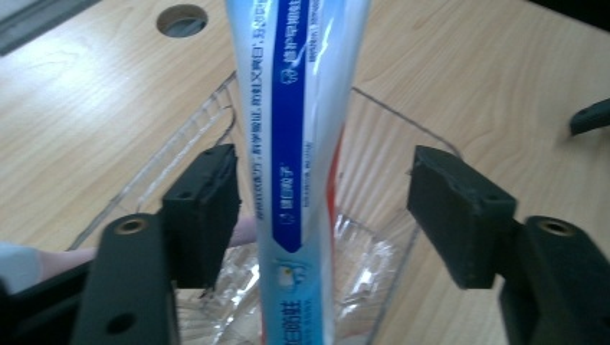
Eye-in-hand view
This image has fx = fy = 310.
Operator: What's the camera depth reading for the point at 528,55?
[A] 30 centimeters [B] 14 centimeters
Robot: A
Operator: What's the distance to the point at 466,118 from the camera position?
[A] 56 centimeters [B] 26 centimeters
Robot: B
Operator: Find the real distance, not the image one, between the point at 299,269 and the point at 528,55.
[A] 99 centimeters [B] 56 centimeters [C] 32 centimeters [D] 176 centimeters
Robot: C
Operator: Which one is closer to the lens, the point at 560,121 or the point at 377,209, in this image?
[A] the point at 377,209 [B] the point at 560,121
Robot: A
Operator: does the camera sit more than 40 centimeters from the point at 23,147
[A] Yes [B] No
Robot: B
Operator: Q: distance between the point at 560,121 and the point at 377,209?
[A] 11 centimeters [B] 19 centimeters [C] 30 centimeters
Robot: B
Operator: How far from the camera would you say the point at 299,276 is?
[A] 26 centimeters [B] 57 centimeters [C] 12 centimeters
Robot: C
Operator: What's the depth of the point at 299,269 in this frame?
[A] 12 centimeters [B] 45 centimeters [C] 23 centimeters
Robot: A
